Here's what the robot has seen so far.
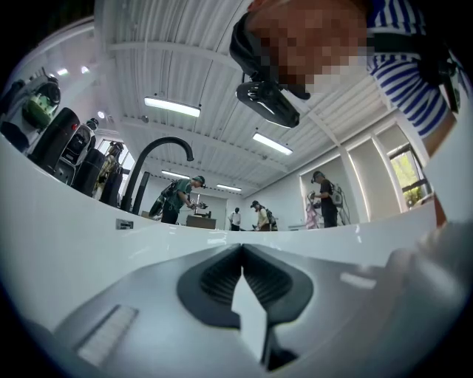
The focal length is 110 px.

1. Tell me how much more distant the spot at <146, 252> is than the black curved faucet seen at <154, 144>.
0.08 m
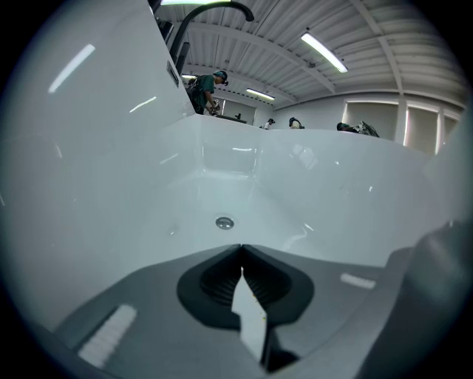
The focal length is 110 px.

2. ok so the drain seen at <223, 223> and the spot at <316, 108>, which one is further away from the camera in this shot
the spot at <316, 108>
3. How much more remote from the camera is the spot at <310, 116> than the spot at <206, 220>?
2.91 m
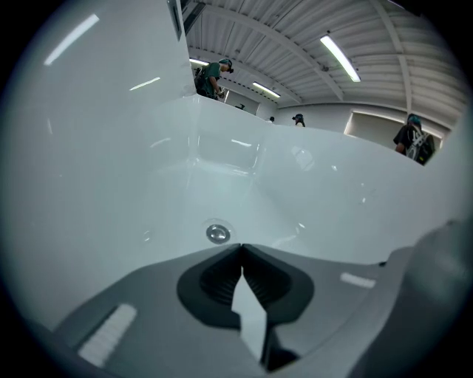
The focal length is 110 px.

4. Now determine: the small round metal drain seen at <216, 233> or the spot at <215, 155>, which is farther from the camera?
the spot at <215, 155>
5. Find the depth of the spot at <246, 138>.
0.77 m
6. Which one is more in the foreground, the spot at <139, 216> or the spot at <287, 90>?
the spot at <139, 216>
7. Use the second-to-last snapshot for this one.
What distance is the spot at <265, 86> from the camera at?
3.37 m
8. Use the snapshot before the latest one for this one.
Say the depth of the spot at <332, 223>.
0.35 m
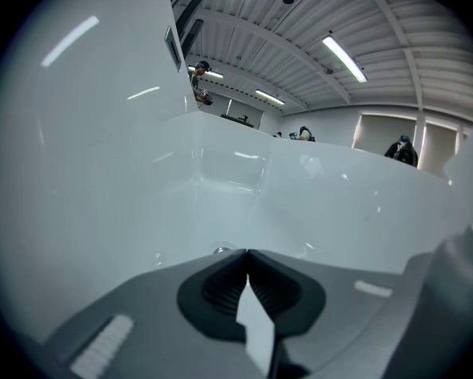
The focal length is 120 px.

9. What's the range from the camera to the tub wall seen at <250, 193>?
0.82 m
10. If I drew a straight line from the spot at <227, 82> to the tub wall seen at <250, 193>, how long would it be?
5.37 m
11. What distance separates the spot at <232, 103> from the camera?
4.68 m
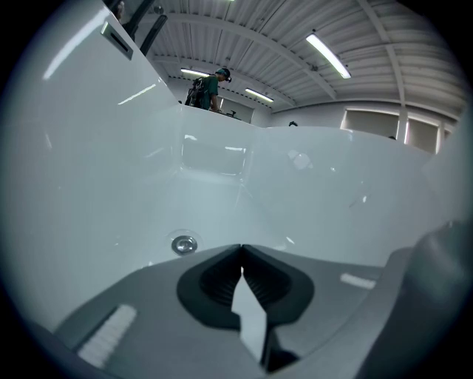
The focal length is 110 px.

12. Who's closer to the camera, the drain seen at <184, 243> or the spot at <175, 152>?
the drain seen at <184, 243>
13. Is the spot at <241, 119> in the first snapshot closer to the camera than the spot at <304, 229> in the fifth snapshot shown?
no
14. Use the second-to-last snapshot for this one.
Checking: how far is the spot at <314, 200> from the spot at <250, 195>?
0.40 m
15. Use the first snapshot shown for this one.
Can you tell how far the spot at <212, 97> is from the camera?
1.88 m
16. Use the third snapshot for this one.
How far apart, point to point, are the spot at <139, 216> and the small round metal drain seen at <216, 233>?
0.21 m
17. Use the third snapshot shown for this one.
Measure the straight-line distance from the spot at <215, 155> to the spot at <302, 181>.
0.56 m
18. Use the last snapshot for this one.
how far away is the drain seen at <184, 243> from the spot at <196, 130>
0.70 m
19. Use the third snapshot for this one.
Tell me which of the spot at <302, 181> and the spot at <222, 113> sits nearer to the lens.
the spot at <302, 181>
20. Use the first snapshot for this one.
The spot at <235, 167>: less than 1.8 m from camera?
no
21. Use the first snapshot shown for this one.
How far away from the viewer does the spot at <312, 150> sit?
3.10 m
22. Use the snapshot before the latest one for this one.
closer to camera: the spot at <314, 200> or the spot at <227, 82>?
the spot at <314, 200>
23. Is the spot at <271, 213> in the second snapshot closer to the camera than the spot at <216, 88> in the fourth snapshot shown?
yes
